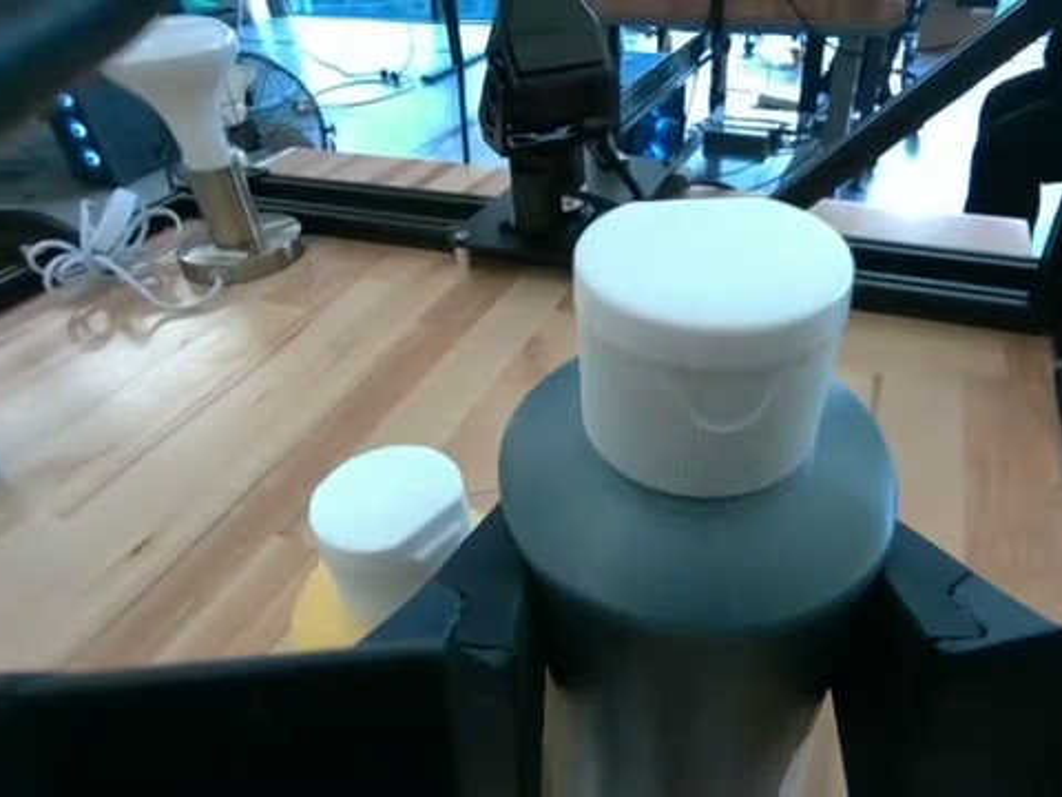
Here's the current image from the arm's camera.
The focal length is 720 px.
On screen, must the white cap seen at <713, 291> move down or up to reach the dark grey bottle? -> down
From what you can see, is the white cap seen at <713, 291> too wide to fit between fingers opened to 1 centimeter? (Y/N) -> Y
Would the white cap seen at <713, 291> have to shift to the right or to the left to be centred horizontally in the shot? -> left
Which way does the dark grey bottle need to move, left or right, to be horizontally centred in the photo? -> left
